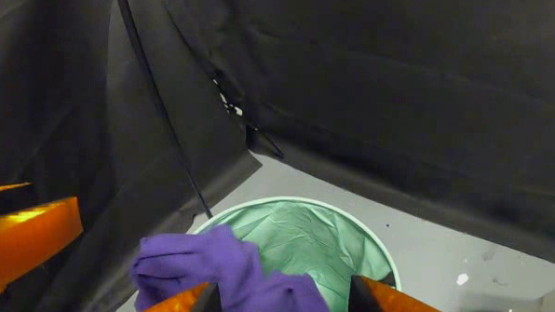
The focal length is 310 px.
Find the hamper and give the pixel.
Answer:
(361, 244)

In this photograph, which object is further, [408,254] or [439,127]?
[408,254]

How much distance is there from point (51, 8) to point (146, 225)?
886 millimetres

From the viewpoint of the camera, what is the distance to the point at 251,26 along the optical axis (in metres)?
0.726

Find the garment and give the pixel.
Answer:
(245, 300)

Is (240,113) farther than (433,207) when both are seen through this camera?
Yes

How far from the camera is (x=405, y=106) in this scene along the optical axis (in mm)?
678

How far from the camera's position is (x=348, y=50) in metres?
0.649

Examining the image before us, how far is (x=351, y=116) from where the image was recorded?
30.88 inches

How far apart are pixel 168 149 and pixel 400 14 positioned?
836 millimetres

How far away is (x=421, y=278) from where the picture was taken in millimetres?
772

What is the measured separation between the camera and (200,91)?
0.922m

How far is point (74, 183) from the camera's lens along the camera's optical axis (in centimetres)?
77.2

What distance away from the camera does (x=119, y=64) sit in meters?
0.754

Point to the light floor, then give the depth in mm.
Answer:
[468, 267], 760 mm

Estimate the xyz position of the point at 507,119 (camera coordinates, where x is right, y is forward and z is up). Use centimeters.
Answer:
(53.4, 54.5, 10.0)

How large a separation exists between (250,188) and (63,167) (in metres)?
0.631

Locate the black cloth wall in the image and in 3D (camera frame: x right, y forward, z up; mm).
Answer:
[422,62], at (318, 577, 234)

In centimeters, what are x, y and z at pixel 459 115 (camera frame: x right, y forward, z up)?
(43.1, 61.3, 11.0)

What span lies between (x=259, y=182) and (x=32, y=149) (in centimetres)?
76.1

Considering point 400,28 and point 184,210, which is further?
point 184,210
